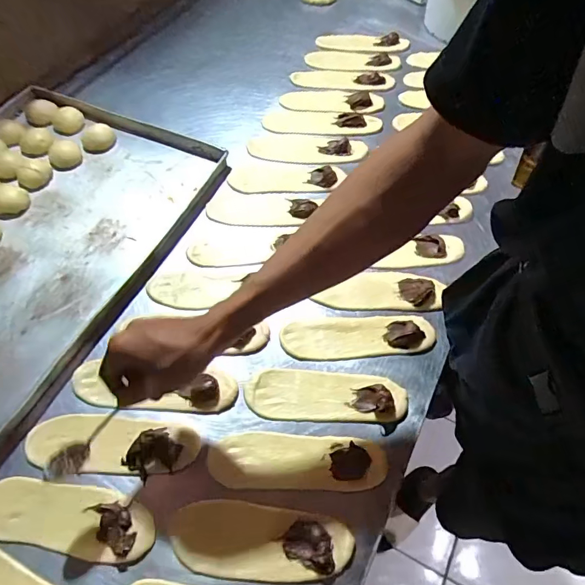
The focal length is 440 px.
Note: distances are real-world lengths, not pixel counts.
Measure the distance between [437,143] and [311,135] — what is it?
1.626 feet

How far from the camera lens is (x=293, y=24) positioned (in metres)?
1.014

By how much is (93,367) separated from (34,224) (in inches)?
11.25

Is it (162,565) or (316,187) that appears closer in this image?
(162,565)

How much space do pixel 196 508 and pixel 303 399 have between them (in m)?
0.175

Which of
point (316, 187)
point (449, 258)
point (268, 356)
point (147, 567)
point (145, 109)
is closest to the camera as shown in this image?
point (147, 567)

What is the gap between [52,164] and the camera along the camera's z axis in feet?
2.489

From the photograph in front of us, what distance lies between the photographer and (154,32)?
0.948 meters

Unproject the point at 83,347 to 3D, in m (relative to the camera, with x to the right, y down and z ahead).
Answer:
(-0.284, 0.075, 0.592)

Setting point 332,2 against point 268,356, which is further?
point 332,2

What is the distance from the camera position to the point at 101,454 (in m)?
0.519

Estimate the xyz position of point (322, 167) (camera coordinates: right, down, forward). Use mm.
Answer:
(52, -216, 753)

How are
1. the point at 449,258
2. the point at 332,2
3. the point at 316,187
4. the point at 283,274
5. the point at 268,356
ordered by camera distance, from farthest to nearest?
the point at 332,2 > the point at 316,187 > the point at 449,258 > the point at 268,356 > the point at 283,274

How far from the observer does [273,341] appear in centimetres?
60.0

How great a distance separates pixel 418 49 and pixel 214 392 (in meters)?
0.870

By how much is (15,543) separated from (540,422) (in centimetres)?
55.1

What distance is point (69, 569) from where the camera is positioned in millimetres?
460

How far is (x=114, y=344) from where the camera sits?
16.57 inches

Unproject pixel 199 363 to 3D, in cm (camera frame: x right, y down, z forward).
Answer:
(-8.8, 6.7, 41.1)

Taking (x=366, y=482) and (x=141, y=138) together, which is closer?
(x=366, y=482)

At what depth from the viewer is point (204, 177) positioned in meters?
0.770

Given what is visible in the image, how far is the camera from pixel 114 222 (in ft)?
2.331

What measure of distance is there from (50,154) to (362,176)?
0.633 meters
